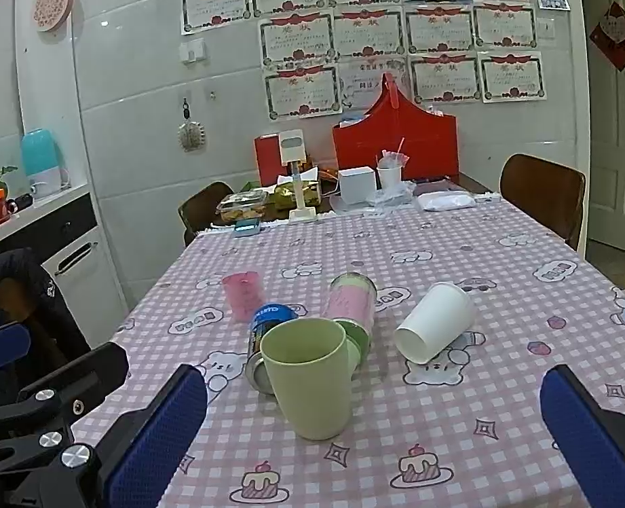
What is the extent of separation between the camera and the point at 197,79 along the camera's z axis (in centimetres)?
149.6

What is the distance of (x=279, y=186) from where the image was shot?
1253 millimetres

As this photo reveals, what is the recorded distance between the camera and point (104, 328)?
1.648 m

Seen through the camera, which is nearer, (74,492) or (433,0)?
(74,492)

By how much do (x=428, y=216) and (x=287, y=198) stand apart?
17.05 inches

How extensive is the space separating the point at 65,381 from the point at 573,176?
3.712 feet

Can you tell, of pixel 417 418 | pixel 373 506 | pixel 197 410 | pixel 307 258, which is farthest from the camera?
pixel 307 258

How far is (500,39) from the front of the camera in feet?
4.495

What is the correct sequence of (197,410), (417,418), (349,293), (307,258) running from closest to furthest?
(197,410) < (417,418) < (349,293) < (307,258)

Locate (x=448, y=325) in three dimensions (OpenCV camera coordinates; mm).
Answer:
(157, 84, 466)

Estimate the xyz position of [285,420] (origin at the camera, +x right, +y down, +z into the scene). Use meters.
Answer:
(-0.033, 0.178, 0.427)

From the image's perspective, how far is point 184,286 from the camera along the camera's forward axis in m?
0.810

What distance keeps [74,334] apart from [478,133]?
5.333 ft

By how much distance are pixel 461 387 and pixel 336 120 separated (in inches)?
50.75

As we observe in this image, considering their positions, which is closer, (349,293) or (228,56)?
(349,293)

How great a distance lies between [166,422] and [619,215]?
2.814 meters

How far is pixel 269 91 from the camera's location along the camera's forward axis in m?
1.503

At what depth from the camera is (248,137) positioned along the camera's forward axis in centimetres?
156.8

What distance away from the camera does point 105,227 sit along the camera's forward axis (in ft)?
5.678

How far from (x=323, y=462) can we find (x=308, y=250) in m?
0.565

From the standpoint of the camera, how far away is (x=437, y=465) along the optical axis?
0.330 metres

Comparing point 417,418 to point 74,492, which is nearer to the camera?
point 74,492

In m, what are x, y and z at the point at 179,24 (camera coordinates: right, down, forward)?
(-0.554, -0.890, 1.421)
